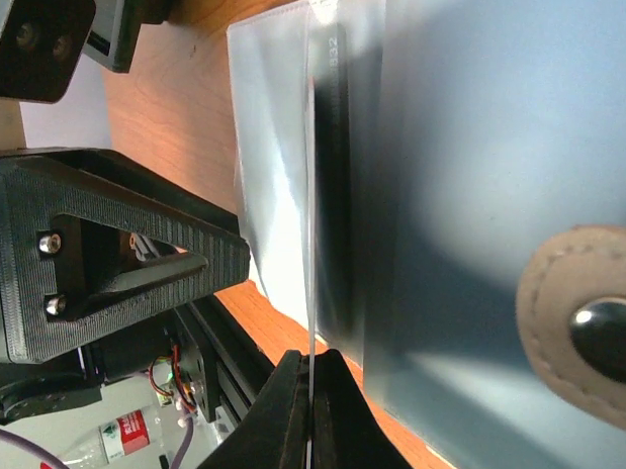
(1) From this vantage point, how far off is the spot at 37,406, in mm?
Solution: 273
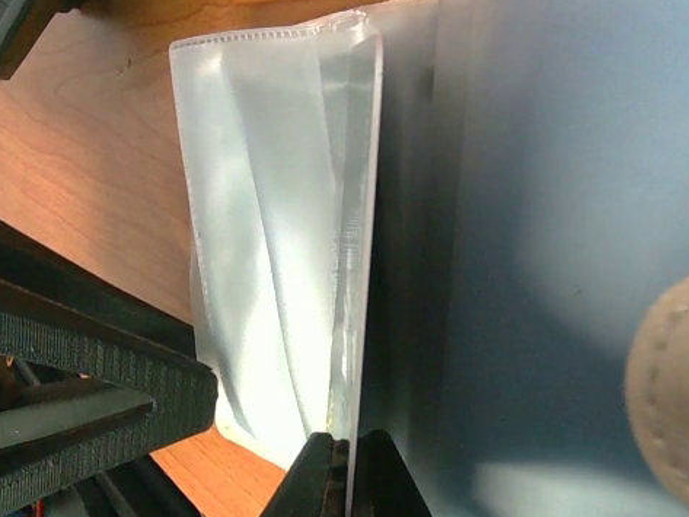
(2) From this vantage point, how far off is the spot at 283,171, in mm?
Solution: 122
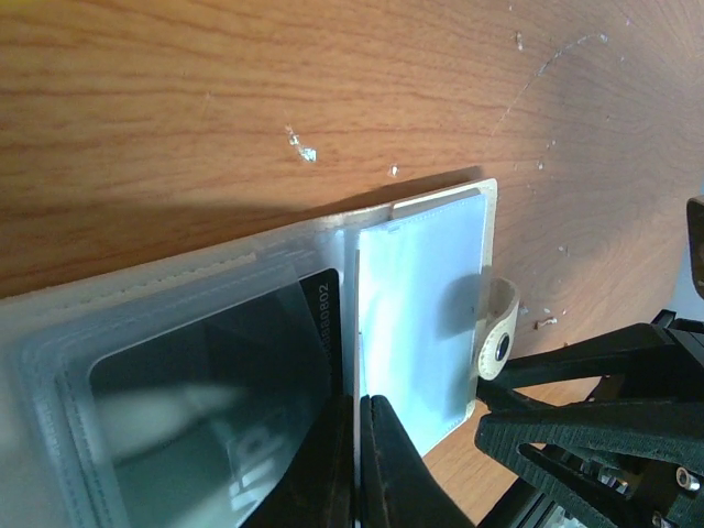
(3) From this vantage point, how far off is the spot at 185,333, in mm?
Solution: 76
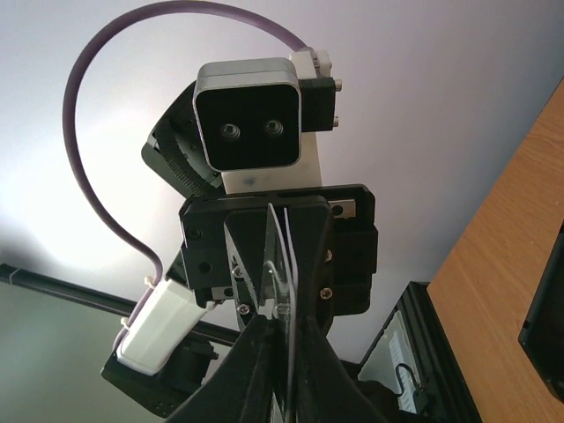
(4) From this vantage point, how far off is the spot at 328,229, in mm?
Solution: 146
